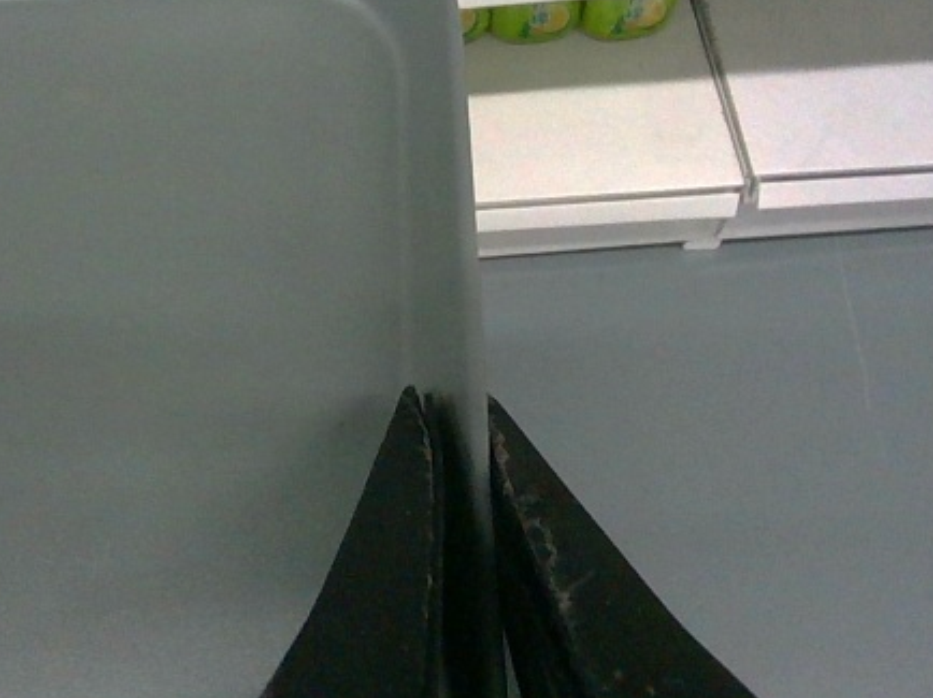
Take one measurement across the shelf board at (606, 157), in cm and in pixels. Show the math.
Physical size ≈ 22.3 cm
Opposite edges: (598, 42), (613, 243)
Size in pixels = sqrt((613 - 598)^2 + (243 - 42)^2) = 202 px
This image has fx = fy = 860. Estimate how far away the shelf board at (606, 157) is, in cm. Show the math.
Depth = focal length * physical size / size in pixels = 860 * 22.3 / 202 = 94.9 cm
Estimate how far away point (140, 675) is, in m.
0.092
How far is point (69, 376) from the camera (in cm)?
11.0
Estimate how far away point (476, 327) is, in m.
0.093
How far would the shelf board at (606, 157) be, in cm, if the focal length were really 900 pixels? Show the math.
Depth = focal length * physical size / size in pixels = 900 * 22.3 / 202 = 99.4 cm
